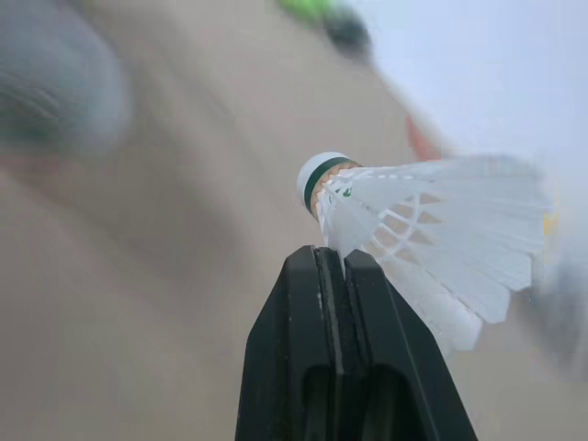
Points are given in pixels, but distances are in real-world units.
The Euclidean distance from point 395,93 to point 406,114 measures 0.049 m.
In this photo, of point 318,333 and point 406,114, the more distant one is point 406,114.
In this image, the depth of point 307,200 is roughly 0.120 m.
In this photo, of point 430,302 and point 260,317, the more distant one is point 430,302.
